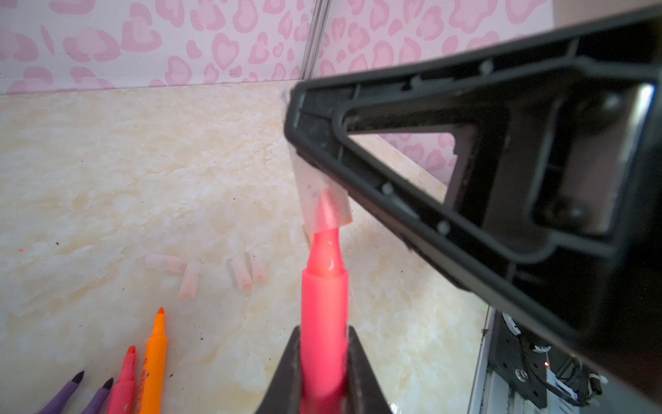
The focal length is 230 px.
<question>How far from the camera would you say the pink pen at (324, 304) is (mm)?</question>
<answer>approximately 66 mm</answer>
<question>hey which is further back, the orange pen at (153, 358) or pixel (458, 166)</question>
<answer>the orange pen at (153, 358)</answer>
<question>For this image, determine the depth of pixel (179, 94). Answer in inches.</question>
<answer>approximately 19.0 in</answer>
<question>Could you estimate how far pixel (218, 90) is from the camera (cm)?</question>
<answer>approximately 54.1 cm</answer>
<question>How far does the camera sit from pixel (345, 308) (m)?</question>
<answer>approximately 0.069 m</answer>
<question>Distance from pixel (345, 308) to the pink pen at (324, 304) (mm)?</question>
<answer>approximately 7 mm</answer>
